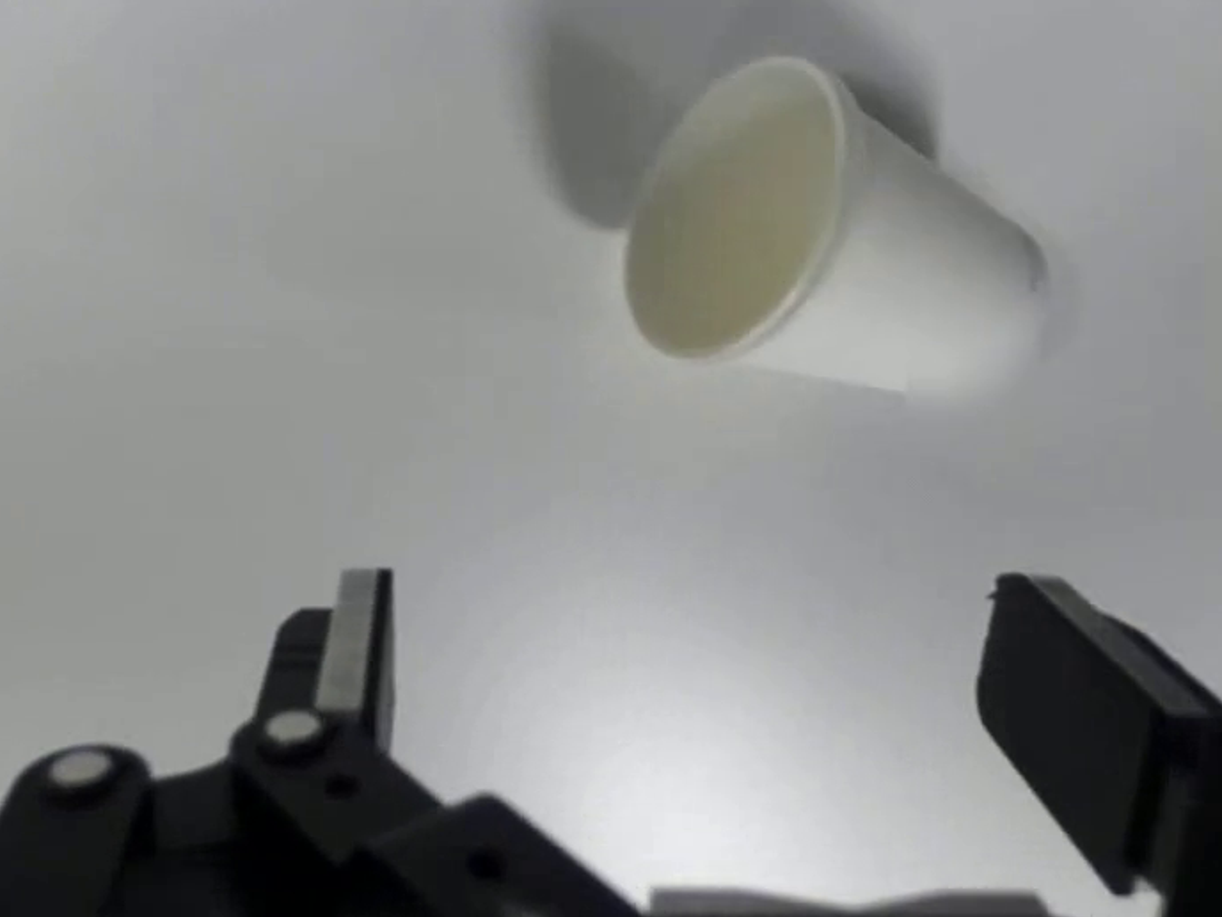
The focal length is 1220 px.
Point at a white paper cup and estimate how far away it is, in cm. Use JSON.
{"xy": [825, 265], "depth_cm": 28.3}
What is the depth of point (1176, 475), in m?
0.439
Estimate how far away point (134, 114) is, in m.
0.305
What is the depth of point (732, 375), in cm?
37.9
